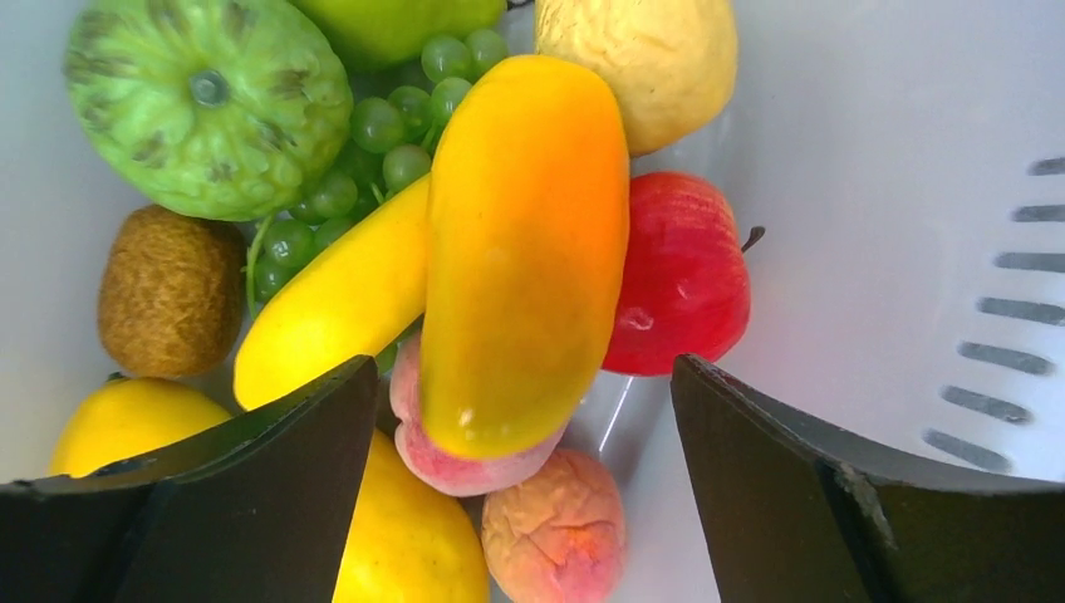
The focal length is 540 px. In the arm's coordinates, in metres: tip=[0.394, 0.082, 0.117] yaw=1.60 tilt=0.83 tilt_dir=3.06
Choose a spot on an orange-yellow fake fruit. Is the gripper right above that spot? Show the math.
Orange-yellow fake fruit: at (530, 163)
Going straight down, the gripper lands at: (525, 365)
Offset right in the image ≈ 0.001 m
Offset up in the image ≈ 0.053 m
Image right, in the arm's axes = (cos(yaw), sin(yaw)) = (cos(1.60), sin(1.60)) = (-0.029, 1.000)
Image up, in the arm's axes = (-sin(yaw), cos(yaw)) = (-1.000, -0.029)
Move = offset right × image right + offset up × image up = 0.001 × (-0.029, 1.000) + 0.053 × (-1.000, -0.029) = (-0.053, -0.001) m
Goal = tip + move = (0.394, 0.082) + (-0.053, -0.001) = (0.341, 0.081) m
Distance to move = √((-0.053)² + (-0.001)²) = 0.053 m
Lined up (within 0.02 m)? 0.053 ≥ 0.02, so no
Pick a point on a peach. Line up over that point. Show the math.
Peach: at (553, 520)
Going straight down, the gripper lands at: (525, 365)
Offset right in the image ≈ 0.015 m
Offset up in the image ≈ -0.066 m
Image right, in the arm's axes = (cos(yaw), sin(yaw)) = (cos(1.60), sin(1.60)) = (-0.029, 1.000)
Image up, in the arm's axes = (-sin(yaw), cos(yaw)) = (-1.000, -0.029)
Move = offset right × image right + offset up × image up = 0.015 × (-0.029, 1.000) + (-0.066) × (-1.000, -0.029) = (0.066, 0.017) m
Goal = tip + move = (0.394, 0.082) + (0.066, 0.017) = (0.460, 0.099) m
Distance to move = √(0.066² + 0.017²) = 0.068 m
Lined up already (within 0.02 m)? 0.068 ≥ 0.02, so no
